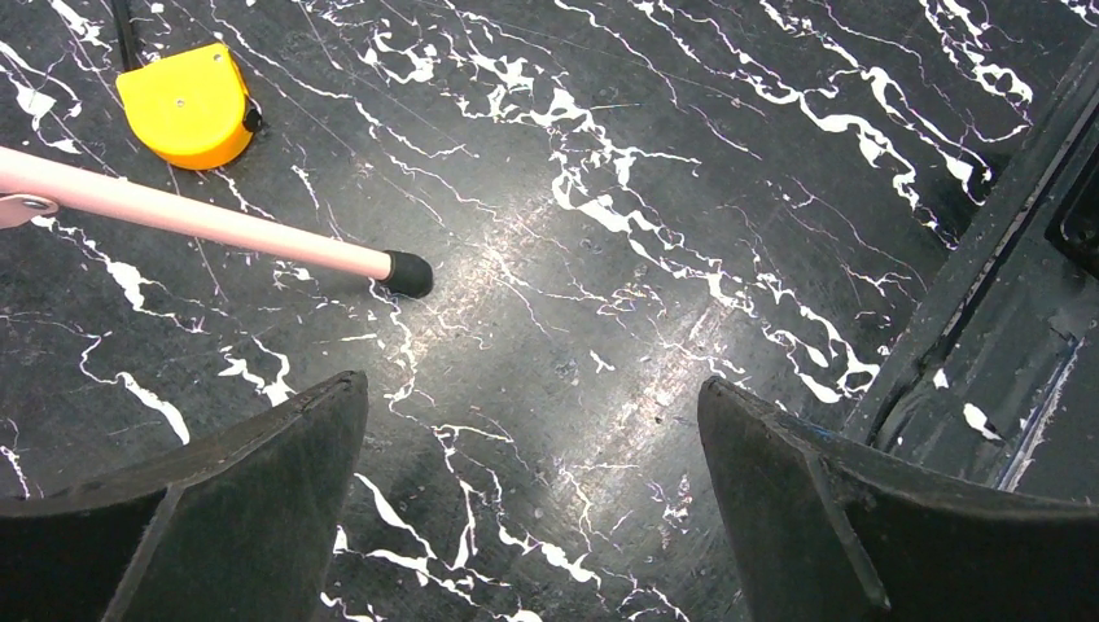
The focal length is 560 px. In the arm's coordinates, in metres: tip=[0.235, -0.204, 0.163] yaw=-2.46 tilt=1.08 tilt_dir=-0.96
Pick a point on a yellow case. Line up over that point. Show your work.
Yellow case: pixel (184, 93)
Going straight down, the gripper lands at: (496, 405)
Offset right in the image ≈ -0.162 m
Offset up in the image ≈ 0.153 m
Image right, in the arm's axes = (cos(yaw), sin(yaw)) = (cos(-2.46), sin(-2.46)) = (-0.777, -0.630)
Image up, in the arm's axes = (-sin(yaw), cos(yaw)) = (0.630, -0.777)
Move = offset right × image right + offset up × image up = -0.162 × (-0.777, -0.630) + 0.153 × (0.630, -0.777) = (0.222, -0.017) m
Goal = tip + move = (0.235, -0.204) + (0.222, -0.017) = (0.457, -0.221) m
Length of the move = √(0.222² + (-0.017)²) = 0.223 m
Lined up to begin with (within 0.02 m)? 0.223 ≥ 0.02, so no
